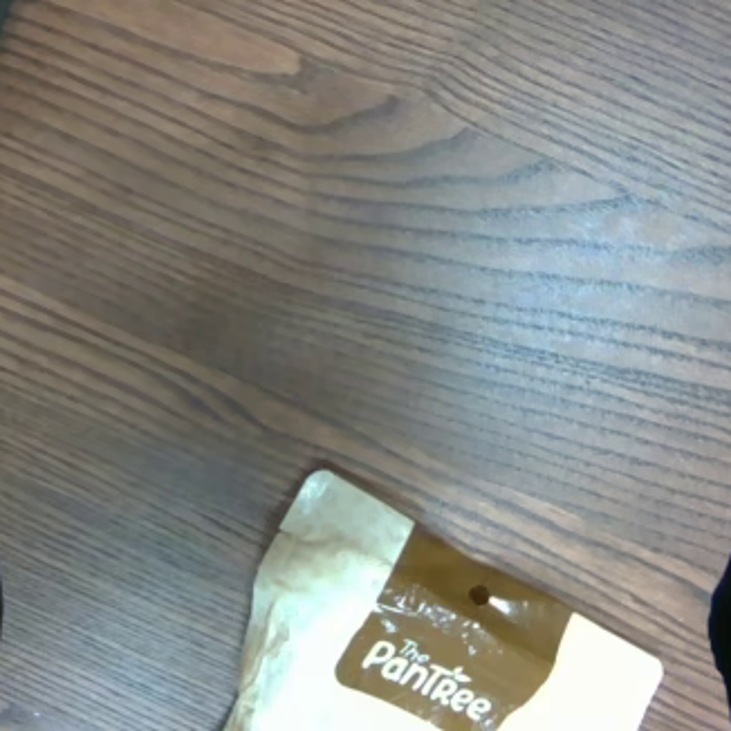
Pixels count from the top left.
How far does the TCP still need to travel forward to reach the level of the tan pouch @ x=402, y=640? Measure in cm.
Around 12 centimetres forward.

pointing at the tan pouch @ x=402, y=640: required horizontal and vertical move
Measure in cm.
It needs 2 centimetres to the right and 15 centimetres down.

